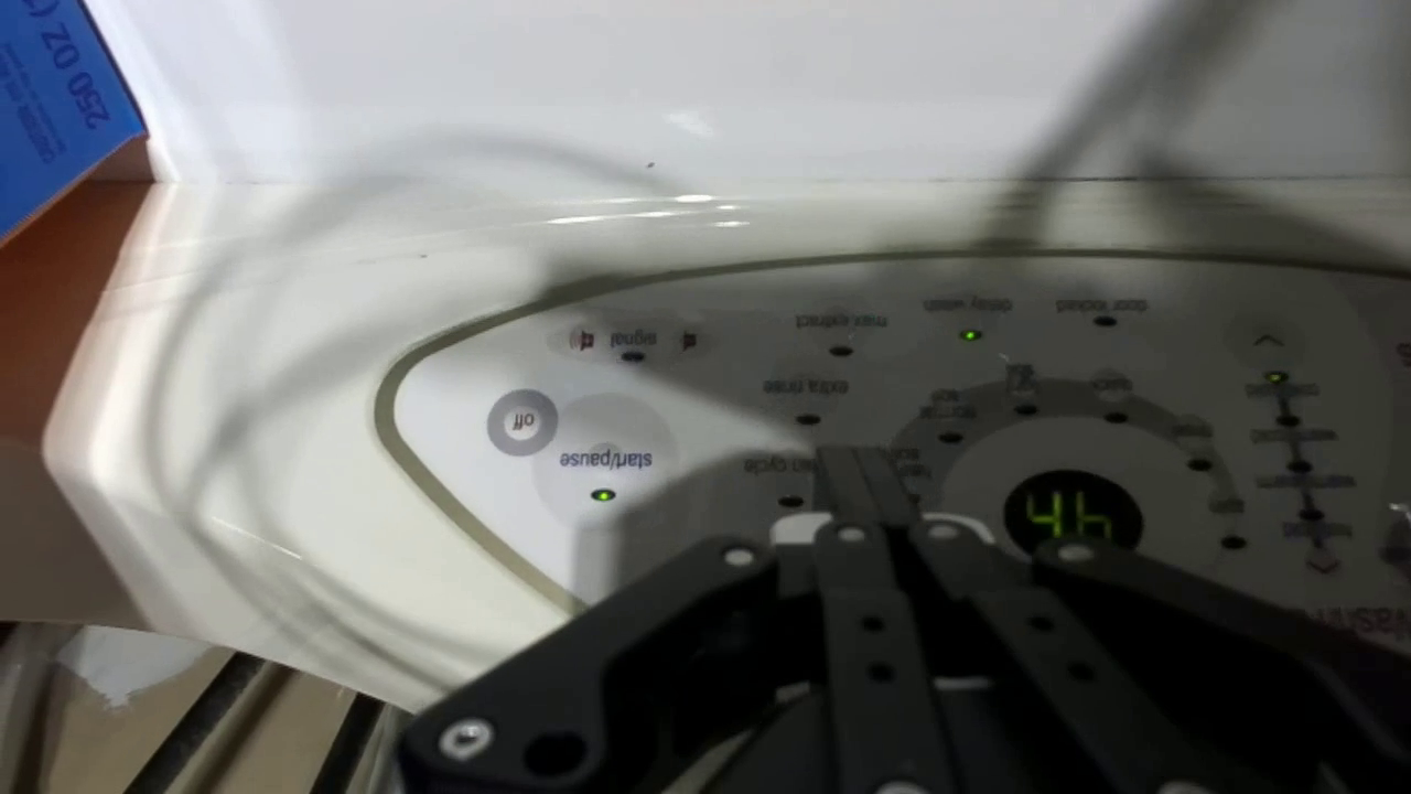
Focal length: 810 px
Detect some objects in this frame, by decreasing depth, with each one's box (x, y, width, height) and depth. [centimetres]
1. white washing machine: [43, 0, 1368, 709], 21.3 cm
2. blue cardboard box: [0, 0, 144, 240], 20.5 cm

